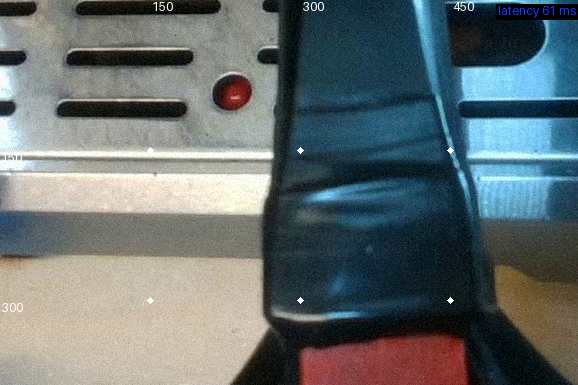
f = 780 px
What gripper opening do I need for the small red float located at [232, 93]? Approximately 11 millimetres
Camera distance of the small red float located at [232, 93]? Approximately 212 millimetres
